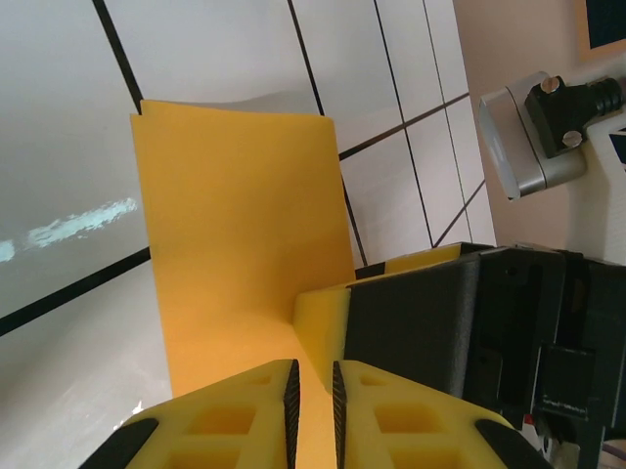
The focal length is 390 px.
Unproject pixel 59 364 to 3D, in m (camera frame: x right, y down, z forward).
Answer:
(-0.067, 0.034, 0.101)

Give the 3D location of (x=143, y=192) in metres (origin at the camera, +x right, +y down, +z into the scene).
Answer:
(-0.053, -0.014, 0.123)

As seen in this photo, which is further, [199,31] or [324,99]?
[324,99]

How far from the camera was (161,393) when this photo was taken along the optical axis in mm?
123

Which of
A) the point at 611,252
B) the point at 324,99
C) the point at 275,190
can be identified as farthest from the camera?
the point at 324,99

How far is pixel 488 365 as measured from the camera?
0.113m

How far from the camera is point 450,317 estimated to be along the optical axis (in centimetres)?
11.3

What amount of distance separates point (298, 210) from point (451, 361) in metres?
0.089

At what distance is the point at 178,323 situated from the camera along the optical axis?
0.424ft

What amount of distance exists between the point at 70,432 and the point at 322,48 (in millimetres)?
199

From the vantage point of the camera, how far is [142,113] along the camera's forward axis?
0.124 meters

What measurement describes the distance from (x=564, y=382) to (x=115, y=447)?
0.112 m

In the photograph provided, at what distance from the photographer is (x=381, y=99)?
10.16 inches

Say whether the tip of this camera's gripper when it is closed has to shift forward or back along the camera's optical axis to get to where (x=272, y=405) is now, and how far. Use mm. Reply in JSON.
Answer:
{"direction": "back", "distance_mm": 25}

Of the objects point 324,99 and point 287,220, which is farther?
point 324,99

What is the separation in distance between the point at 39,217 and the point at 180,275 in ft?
0.145

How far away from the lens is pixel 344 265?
0.188 metres

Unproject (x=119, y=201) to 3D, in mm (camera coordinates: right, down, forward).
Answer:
(-58, -11, 117)

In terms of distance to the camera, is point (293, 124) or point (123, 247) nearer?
point (123, 247)

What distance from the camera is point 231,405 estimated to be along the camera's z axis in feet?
0.233

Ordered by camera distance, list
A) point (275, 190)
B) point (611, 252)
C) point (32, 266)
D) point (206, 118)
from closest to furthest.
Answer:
point (32, 266), point (611, 252), point (206, 118), point (275, 190)

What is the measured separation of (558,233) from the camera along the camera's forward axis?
48.4cm

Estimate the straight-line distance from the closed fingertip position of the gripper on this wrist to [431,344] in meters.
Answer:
0.039

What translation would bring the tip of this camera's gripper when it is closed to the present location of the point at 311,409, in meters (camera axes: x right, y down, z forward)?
(-0.001, 0.044, 0.080)

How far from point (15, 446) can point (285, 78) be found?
16.4cm

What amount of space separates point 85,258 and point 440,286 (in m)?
0.102

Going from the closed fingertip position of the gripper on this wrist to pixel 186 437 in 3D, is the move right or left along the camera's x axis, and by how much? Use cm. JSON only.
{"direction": "left", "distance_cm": 2.1}
